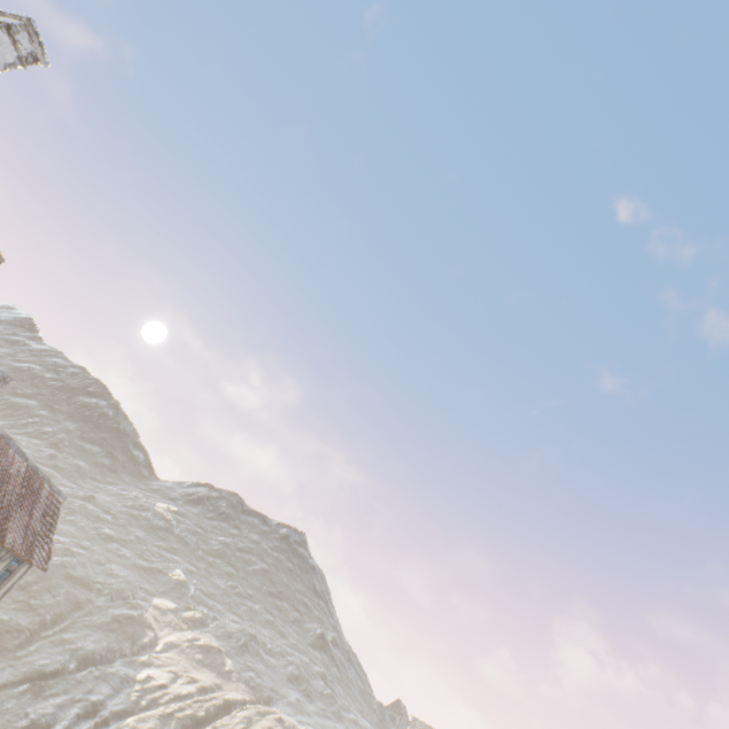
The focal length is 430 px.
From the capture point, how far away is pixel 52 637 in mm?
40270

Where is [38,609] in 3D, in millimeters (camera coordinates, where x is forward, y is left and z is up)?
(42117, 32683, -24133)

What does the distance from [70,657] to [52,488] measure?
27.9m

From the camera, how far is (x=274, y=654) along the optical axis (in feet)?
230

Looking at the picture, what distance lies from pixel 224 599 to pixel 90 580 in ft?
103

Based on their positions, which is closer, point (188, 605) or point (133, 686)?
point (133, 686)

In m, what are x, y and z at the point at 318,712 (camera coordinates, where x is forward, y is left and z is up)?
(61.35, 6.78, -47.25)

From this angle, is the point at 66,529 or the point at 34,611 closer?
the point at 34,611

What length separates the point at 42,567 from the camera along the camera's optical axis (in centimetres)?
2096

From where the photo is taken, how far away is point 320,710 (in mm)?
62575

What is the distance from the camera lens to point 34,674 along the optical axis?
116 feet

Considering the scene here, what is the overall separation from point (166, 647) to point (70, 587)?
1313 cm

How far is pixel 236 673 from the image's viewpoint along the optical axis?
54.9 metres

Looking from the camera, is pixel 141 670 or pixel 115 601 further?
pixel 115 601

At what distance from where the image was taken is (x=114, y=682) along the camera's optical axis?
3949cm

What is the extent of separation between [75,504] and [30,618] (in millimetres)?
36324

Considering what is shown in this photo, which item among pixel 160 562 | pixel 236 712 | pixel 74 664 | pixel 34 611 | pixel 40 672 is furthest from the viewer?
pixel 160 562

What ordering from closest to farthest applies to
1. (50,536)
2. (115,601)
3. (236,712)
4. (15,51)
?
1. (15,51)
2. (50,536)
3. (236,712)
4. (115,601)

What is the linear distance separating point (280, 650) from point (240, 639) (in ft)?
40.9

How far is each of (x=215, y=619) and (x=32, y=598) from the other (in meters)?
30.3

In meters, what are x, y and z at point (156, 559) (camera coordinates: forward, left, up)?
(73.37, 36.14, -33.06)

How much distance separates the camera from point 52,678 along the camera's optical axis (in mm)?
36382

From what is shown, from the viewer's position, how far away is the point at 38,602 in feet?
141
